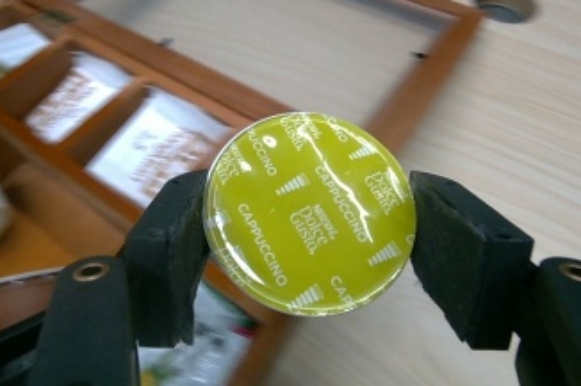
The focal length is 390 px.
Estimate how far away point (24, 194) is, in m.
0.217
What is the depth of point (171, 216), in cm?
7.4
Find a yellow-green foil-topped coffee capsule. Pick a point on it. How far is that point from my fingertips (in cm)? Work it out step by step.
Where the fingertips would meet: at (304, 194), depth: about 11.2 cm
Yellow-green foil-topped coffee capsule: at (309, 212), depth: about 8.8 cm
Ahead = object depth - fingertip depth = 8.8 - 11.2 = -2.4 cm
Right of the fingertips: about -0.1 cm
Down from the fingertips: about 0.3 cm
Straight-line distance = sqrt(ahead^2 + right^2 + down^2) = sqrt((-2.4)^2 + (-0.1)^2 + 0.3^2) = 2.4 cm
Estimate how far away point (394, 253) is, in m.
0.087
